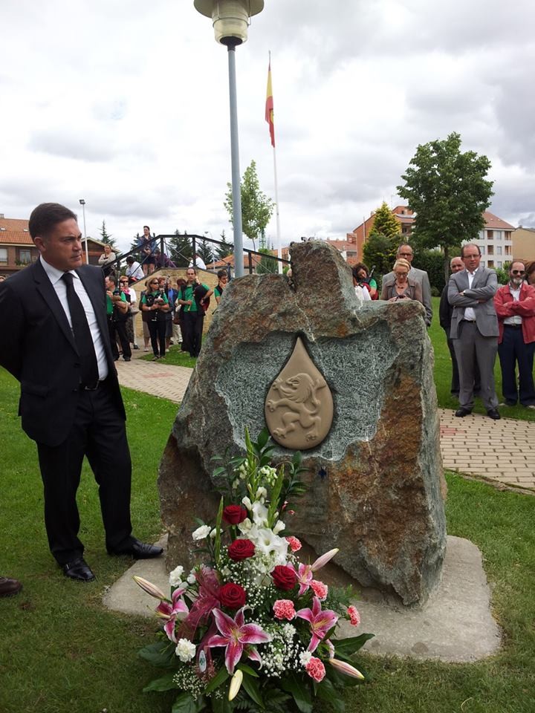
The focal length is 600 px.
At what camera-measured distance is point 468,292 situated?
24.4ft

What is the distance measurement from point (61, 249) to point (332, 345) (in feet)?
5.47

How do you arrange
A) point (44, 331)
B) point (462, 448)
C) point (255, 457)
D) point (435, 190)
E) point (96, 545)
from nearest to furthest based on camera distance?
point (255, 457) < point (44, 331) < point (96, 545) < point (462, 448) < point (435, 190)

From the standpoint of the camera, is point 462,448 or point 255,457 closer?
point 255,457

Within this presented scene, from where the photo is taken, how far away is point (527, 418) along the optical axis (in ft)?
26.1

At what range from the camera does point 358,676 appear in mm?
2502

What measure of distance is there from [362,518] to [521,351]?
587 centimetres

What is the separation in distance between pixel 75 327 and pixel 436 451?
229cm

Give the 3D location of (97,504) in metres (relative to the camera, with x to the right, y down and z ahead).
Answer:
(-1.46, 1.28, 5.20)

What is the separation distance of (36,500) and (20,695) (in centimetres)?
269

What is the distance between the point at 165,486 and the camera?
12.3 ft

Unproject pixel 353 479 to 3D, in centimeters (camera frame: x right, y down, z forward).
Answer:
(47, 68, 332)

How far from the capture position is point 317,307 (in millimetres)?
3416

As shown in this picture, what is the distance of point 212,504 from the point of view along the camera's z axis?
143 inches

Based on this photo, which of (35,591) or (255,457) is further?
(35,591)

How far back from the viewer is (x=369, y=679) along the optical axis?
2773mm

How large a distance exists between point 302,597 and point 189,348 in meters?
12.0

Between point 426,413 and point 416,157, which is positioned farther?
point 416,157

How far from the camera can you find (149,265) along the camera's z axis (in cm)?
1784

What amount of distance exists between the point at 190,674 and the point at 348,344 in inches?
72.0

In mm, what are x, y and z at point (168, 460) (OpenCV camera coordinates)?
(-612, 640, 3721)

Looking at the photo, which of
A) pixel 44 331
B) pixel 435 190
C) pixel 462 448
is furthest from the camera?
pixel 435 190

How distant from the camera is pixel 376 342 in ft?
11.0
